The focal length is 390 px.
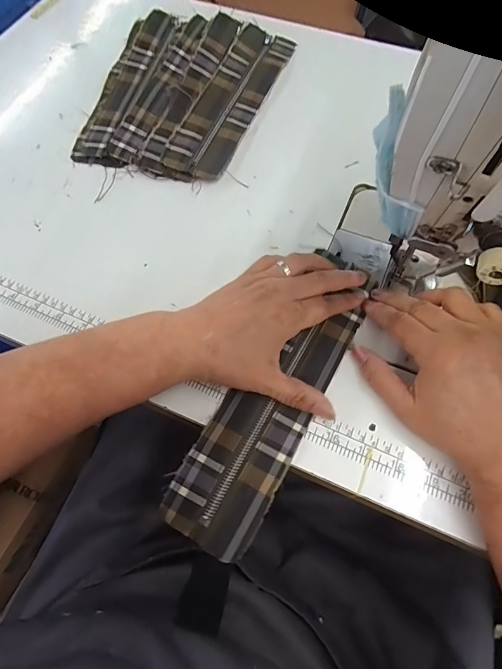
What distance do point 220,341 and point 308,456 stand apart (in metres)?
0.109

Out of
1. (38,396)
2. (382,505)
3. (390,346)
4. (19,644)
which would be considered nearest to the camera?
(19,644)

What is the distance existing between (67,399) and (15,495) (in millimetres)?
679

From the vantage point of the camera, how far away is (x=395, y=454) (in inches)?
11.55

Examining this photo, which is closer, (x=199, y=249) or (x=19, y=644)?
(x=19, y=644)

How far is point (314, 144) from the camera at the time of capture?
41.9 centimetres

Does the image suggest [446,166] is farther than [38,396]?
No

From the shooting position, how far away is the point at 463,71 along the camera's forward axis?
0.560 ft

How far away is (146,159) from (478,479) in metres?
0.411

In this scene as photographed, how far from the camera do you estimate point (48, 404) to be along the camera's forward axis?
0.818 ft

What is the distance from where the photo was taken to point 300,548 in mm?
432

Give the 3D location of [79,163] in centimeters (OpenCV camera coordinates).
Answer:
(-18.5, -18.5, 42.2)

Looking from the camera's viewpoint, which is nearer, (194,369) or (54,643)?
(54,643)

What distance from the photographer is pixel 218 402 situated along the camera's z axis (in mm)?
312

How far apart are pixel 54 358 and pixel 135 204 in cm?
20.5

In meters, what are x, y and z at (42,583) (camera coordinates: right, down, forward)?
(-0.206, 0.246, 0.386)

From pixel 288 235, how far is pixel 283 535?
0.332 meters

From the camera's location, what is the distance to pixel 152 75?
0.462m

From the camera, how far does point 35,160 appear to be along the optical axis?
421mm

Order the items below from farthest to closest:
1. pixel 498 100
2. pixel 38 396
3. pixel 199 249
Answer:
1. pixel 199 249
2. pixel 38 396
3. pixel 498 100

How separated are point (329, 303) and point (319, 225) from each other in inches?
4.12

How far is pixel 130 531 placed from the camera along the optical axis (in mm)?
399

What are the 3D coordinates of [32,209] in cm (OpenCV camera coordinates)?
(-22.1, -12.6, 39.5)
